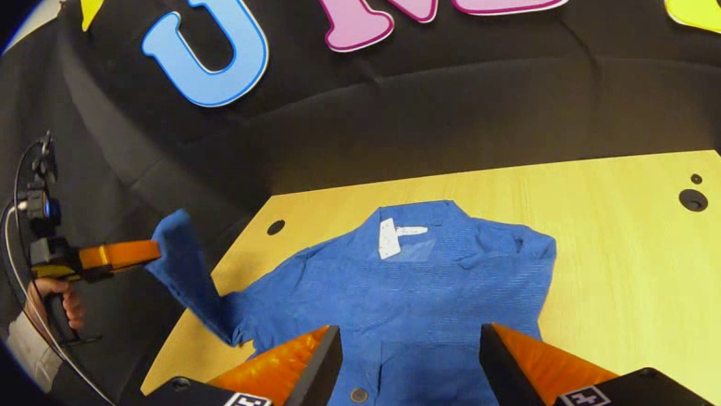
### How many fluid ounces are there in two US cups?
There are 16 US fluid ounces in two US cups.

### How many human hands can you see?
One

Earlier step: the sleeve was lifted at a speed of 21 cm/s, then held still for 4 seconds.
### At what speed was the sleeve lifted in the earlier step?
21 cm/s

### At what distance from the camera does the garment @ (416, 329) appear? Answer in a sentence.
I'd say 33.3 centimetres.

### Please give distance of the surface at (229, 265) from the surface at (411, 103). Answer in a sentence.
I get 59.3 centimetres.

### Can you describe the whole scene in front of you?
A blue shirt is spread out on a light wooden surface, with black fabric hanging behind it and large colourful letters along the top. At the left, a hand holds a gripper with orange fingers that is lifting one sleeve. Two more orange gripper fingers reach in from the bottom of the view.

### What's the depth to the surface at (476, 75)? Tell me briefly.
37.7 centimetres or so.

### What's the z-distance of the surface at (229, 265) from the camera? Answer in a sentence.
The surface at (229, 265) sits about 68.4 centimetres away.

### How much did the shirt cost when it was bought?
I can't tell from the photo.

